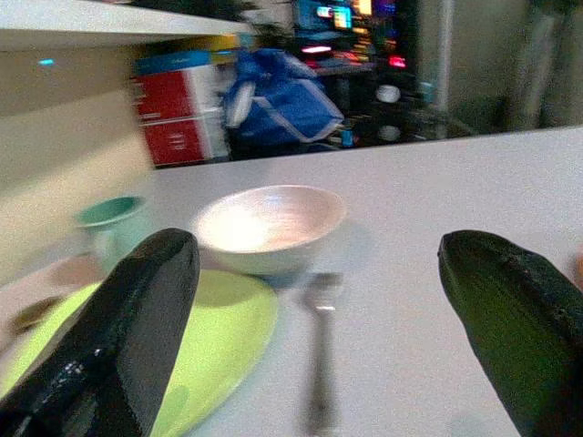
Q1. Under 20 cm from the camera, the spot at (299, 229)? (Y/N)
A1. N

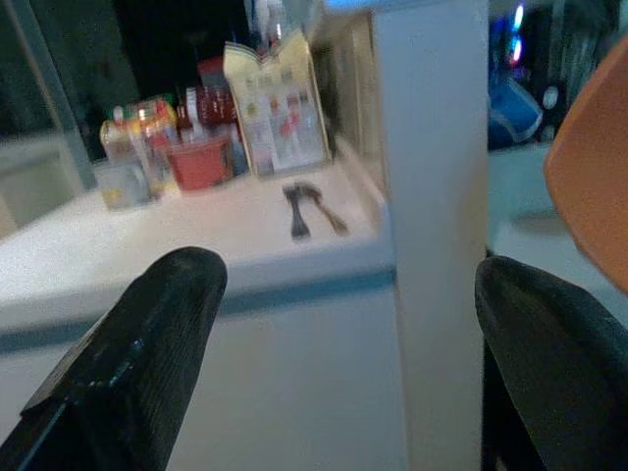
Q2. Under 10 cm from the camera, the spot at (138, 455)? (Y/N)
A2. Y

